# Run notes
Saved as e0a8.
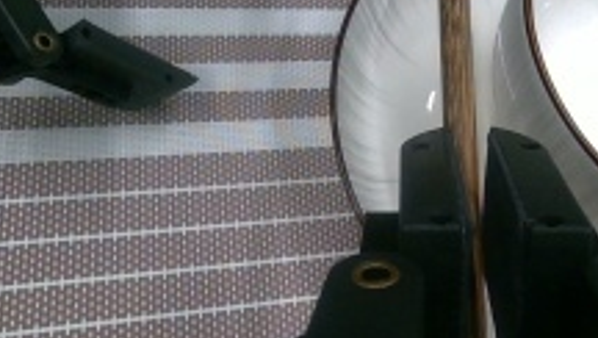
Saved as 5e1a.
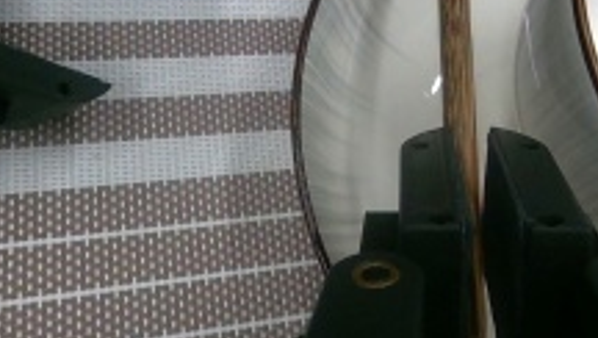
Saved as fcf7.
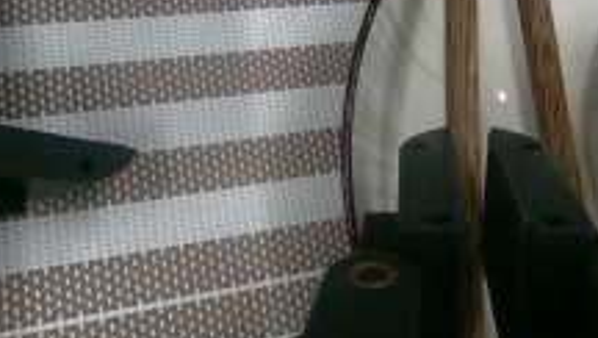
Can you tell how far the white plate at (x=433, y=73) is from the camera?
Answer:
14.4 cm
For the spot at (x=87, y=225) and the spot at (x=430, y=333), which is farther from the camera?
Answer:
the spot at (x=87, y=225)
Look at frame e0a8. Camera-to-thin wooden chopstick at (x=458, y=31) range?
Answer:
11.5 cm
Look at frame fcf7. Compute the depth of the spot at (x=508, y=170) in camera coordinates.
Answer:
8.8 cm
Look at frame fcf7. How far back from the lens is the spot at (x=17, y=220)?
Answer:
14.1 cm
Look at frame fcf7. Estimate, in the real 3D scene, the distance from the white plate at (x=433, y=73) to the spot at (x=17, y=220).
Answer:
9.8 cm
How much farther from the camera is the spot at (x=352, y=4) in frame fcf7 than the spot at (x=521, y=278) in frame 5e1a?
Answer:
8.8 cm
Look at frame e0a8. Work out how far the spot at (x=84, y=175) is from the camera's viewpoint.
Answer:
19.9 cm
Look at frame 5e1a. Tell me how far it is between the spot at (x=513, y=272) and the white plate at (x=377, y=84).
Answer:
8.9 cm
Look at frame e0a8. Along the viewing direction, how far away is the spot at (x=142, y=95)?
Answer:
18.9 cm
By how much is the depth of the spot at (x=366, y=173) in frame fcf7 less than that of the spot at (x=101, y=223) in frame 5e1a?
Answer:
3.3 cm
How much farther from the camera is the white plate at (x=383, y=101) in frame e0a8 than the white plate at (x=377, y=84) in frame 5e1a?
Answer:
4.5 cm
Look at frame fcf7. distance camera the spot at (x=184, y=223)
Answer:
14.4 cm
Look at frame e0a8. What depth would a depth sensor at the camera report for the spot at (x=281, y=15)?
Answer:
22.7 cm
